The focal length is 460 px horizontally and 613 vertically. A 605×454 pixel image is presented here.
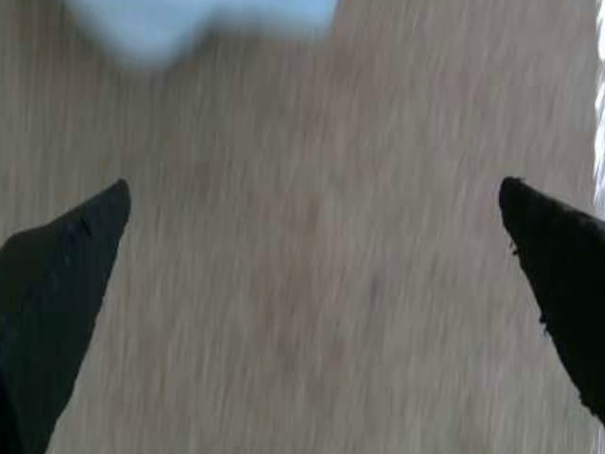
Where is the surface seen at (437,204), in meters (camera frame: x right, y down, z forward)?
(0.079, -0.010, 0.272)

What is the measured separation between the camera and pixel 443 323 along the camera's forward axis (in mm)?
277

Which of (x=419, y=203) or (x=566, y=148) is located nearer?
(x=419, y=203)

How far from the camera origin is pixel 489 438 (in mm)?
300

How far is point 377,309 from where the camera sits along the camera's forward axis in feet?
0.82

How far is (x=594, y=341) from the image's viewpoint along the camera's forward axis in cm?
9.6

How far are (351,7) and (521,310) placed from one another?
0.630ft

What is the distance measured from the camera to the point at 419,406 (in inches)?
10.55

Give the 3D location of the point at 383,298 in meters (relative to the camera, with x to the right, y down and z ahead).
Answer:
(0.043, 0.029, 0.252)

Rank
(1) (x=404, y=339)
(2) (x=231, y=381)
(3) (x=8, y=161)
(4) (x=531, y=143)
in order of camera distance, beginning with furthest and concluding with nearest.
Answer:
1. (4) (x=531, y=143)
2. (1) (x=404, y=339)
3. (2) (x=231, y=381)
4. (3) (x=8, y=161)

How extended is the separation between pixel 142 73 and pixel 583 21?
0.33 meters

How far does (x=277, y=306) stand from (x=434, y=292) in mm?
104

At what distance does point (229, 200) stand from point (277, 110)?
40 mm

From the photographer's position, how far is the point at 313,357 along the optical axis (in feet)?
0.75

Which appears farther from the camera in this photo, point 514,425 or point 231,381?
point 514,425

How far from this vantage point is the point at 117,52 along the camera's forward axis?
0.18 meters

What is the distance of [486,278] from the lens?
29.6 centimetres

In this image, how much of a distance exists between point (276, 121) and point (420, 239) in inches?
4.08

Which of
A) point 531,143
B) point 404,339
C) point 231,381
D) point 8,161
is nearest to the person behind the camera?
point 8,161

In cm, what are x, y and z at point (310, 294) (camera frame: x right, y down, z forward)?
(0.4, 2.4, 22.7)

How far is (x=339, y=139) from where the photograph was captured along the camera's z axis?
0.768 ft

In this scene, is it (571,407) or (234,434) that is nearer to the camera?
(234,434)

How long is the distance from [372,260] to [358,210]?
0.073 feet
